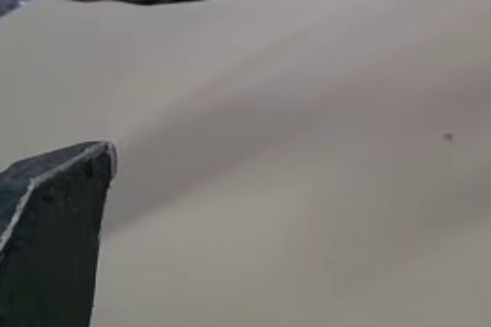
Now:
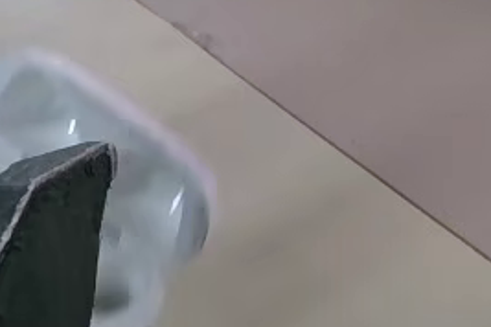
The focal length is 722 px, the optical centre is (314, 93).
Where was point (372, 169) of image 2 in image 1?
out of view
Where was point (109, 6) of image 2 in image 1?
out of view
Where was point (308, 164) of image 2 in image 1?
out of view
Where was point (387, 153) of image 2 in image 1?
out of view
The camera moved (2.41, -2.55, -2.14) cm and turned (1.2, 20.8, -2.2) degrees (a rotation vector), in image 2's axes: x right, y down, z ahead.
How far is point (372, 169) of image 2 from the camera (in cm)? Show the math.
In image 1: out of view, so can't triangulate
Depth ~ 32.0 cm
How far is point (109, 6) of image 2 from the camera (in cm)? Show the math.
In image 1: out of view, so can't triangulate
Depth ~ 46.0 cm
